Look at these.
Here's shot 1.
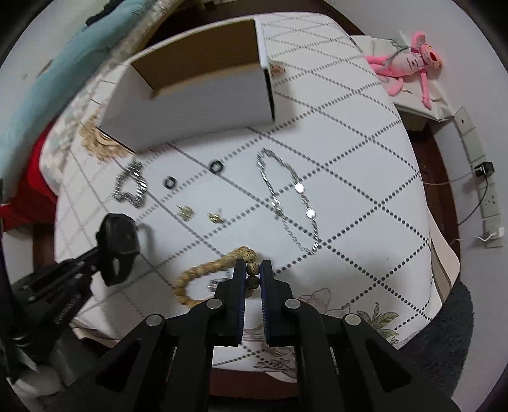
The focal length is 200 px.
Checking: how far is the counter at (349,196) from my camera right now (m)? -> about 0.156 m
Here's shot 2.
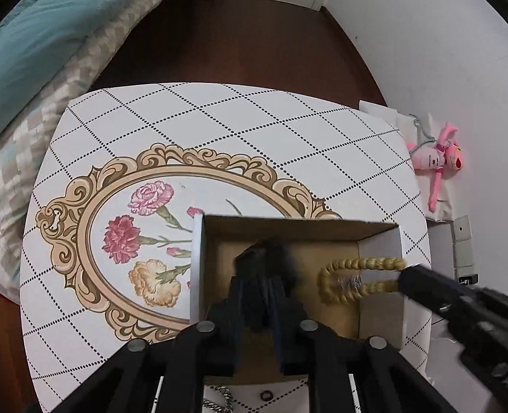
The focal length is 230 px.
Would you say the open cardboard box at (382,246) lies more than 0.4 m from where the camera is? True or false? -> false
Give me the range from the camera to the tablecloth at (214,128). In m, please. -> about 0.257 m
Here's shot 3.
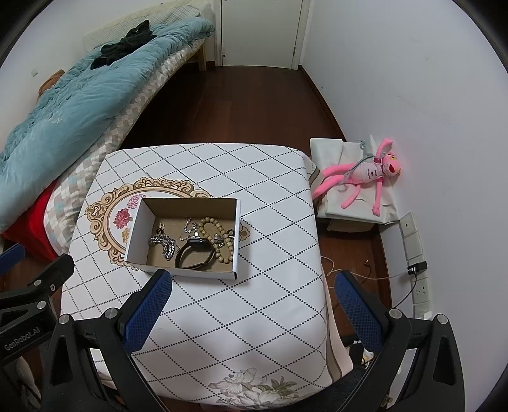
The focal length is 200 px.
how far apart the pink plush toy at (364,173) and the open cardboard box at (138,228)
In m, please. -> about 0.805 m
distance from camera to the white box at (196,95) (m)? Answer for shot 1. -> about 0.135 m
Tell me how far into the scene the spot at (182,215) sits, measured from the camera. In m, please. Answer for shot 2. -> about 0.218 m
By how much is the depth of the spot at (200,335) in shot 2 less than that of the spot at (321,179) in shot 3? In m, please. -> 0.499 m
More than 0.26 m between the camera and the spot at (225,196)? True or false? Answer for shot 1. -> false
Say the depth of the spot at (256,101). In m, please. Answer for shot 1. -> about 0.151 m
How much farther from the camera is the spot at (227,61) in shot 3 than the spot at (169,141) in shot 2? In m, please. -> 1.462 m
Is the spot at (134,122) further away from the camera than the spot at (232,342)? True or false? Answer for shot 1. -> true
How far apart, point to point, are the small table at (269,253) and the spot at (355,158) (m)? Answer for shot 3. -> about 0.729 m
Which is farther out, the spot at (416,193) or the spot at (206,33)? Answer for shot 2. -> the spot at (206,33)
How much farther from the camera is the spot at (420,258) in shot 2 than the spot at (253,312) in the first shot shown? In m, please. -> 0.101 m
